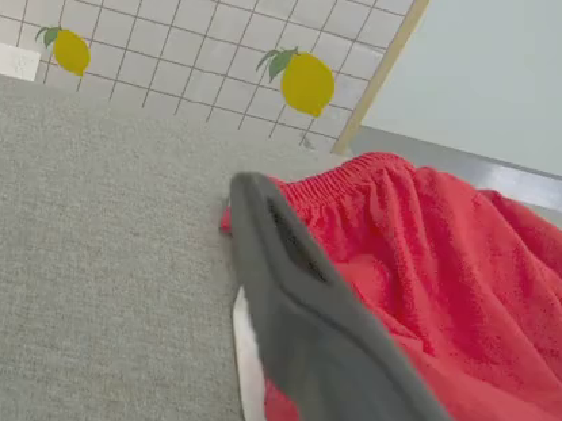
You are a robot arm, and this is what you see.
Camera distance of point (179, 329)?
[A] 13.1 centimeters [B] 26.1 centimeters
-> B
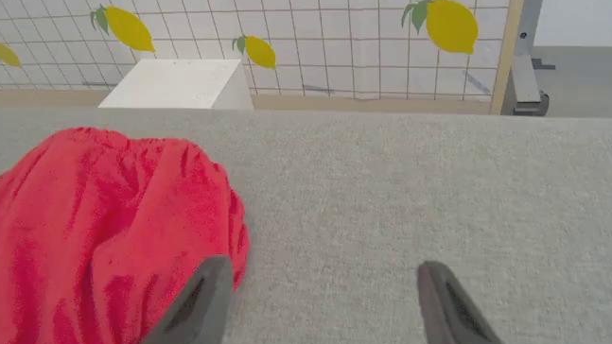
Camera distance of point (319, 58)?
[A] 55.3 centimeters [B] 84.8 centimeters
-> B
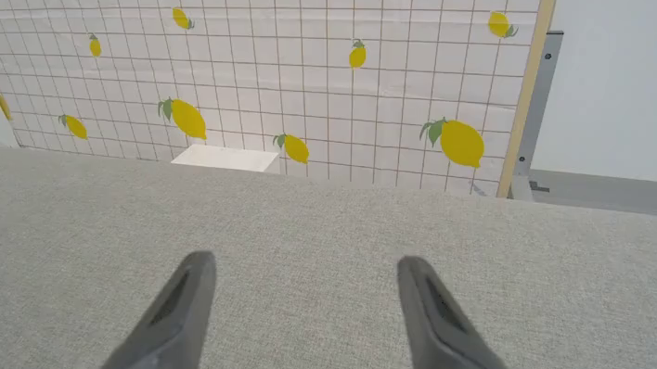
Camera distance of point (507, 202)?
[A] 40.6 centimeters [B] 21.3 centimeters [C] 11.1 centimeters
-> A
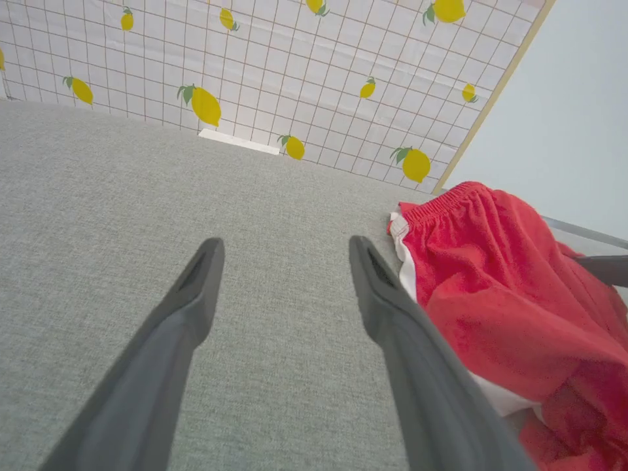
Camera distance of point (423, 328)?
[A] 11.0 centimeters [B] 5.1 centimeters [C] 7.5 centimeters
-> C
